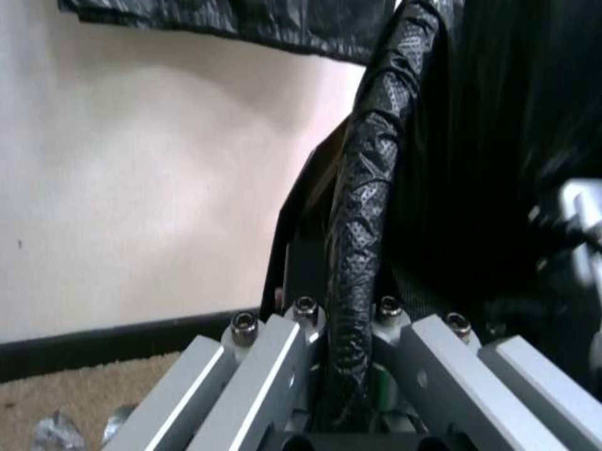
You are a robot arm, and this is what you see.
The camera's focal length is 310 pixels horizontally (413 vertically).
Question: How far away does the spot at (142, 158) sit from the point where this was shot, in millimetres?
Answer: ~369 millimetres

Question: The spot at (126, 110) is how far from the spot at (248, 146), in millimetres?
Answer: ~146 millimetres

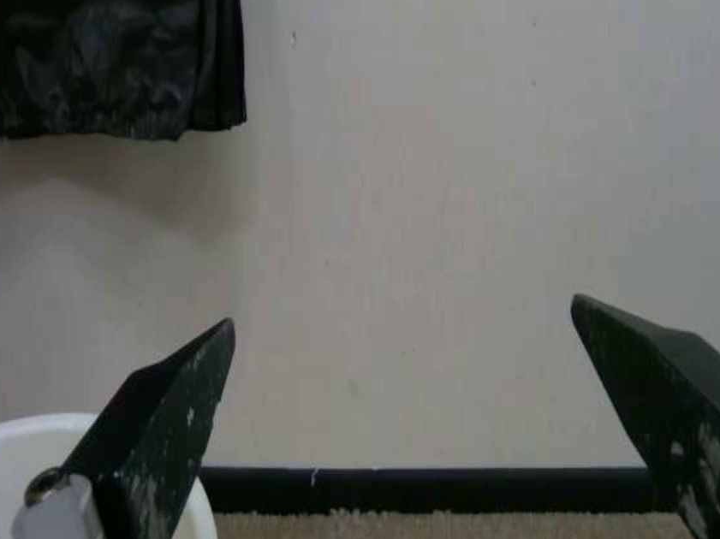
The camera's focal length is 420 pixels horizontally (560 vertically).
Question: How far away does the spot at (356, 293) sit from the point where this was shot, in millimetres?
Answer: ~484 millimetres

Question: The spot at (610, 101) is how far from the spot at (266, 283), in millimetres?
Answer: ~388 millimetres

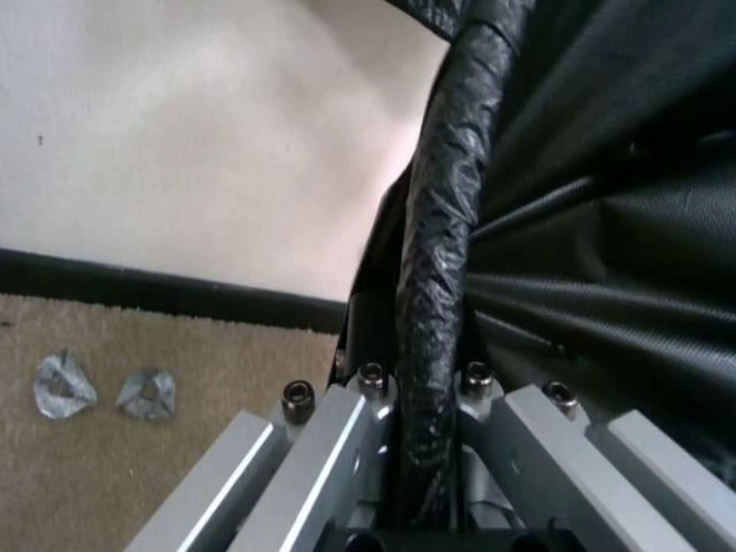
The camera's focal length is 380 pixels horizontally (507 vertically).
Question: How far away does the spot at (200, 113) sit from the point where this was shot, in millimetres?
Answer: ~353 millimetres

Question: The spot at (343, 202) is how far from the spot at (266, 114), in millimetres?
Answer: ~125 millimetres

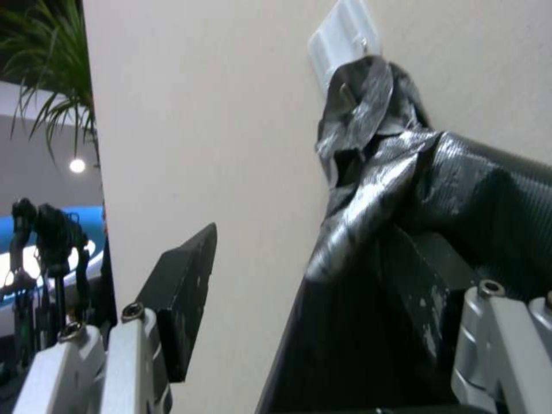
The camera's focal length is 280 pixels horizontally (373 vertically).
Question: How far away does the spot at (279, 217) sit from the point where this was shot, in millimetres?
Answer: ~236 millimetres

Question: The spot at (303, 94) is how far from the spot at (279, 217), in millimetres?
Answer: ~77 millimetres

